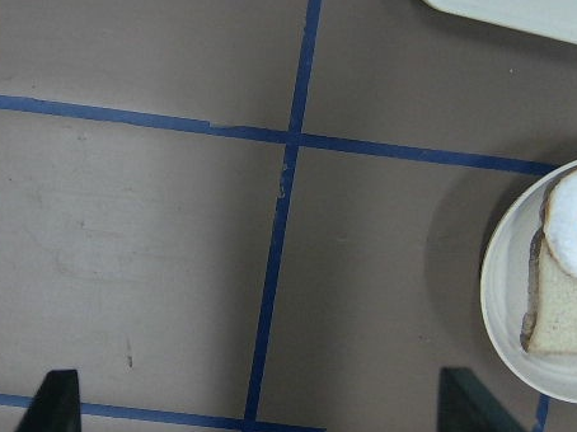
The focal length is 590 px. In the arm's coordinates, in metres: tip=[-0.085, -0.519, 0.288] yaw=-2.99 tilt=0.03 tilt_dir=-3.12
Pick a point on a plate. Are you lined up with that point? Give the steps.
Plate: at (570, 379)
Going straight down, the gripper lands at: (217, 203)
Gap right in the picture ≈ 0.276 m
Gap up in the picture ≈ -0.145 m
Picture right, in the arm's axes = (cos(yaw), sin(yaw)) = (cos(-2.99), sin(-2.99)) = (-0.989, -0.151)
Picture up, in the arm's axes = (-sin(yaw), cos(yaw)) = (0.151, -0.989)
Move = gap right * picture right + gap up * picture up = 0.276 * (-0.989, -0.151) + (-0.145) * (0.151, -0.989) = (-0.295, 0.102) m
New position = tip + move = (-0.085, -0.519) + (-0.295, 0.102) = (-0.380, -0.417) m
Length of the move = sqrt((-0.295)^2 + 0.102^2) = 0.312 m
Lined up (within 0.02 m)? 0.312 >= 0.02, so no
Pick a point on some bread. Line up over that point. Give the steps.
Bread: at (567, 319)
Going straight down, the gripper lands at: (217, 203)
Gap right in the picture ≈ 0.269 m
Gap up in the picture ≈ -0.095 m
Picture right, in the arm's axes = (cos(yaw), sin(yaw)) = (cos(-2.99), sin(-2.99)) = (-0.989, -0.151)
Picture up, in the arm's axes = (-sin(yaw), cos(yaw)) = (0.151, -0.989)
Move = gap right * picture right + gap up * picture up = 0.269 * (-0.989, -0.151) + (-0.095) * (0.151, -0.989) = (-0.280, 0.053) m
New position = tip + move = (-0.085, -0.519) + (-0.280, 0.053) = (-0.365, -0.466) m
Length of the move = sqrt((-0.280)^2 + 0.053^2) = 0.285 m
Already lined up (within 0.02 m)? 0.285 >= 0.02, so no
